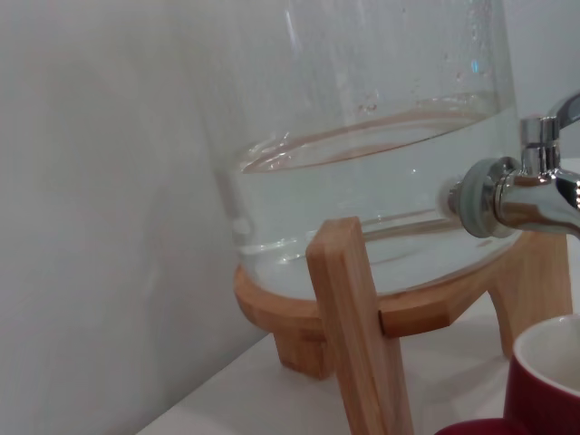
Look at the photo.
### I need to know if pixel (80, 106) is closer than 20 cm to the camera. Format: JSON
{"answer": false}

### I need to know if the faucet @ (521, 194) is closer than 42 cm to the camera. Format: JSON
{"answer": true}

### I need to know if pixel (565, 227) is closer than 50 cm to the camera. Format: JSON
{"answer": true}

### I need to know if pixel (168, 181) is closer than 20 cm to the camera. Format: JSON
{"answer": false}

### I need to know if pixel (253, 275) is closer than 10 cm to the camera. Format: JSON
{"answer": false}

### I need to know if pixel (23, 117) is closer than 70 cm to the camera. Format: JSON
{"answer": true}

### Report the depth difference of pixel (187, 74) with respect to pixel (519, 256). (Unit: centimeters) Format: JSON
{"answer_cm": 13.9}

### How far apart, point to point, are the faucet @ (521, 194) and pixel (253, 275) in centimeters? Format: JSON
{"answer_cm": 12.7}

